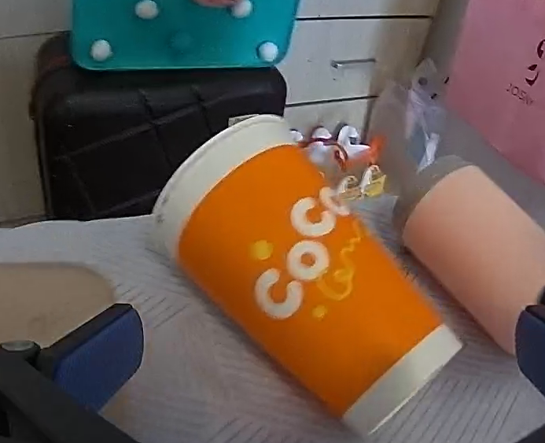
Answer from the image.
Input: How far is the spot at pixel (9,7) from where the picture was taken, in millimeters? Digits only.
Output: 764
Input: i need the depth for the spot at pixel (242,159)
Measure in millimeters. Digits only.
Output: 253
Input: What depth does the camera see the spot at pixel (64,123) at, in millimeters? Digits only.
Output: 702
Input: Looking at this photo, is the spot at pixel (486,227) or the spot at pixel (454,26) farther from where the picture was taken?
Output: spot at pixel (454,26)
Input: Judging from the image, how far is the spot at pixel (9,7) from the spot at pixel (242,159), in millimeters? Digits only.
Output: 696
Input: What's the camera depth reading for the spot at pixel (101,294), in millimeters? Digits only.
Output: 204
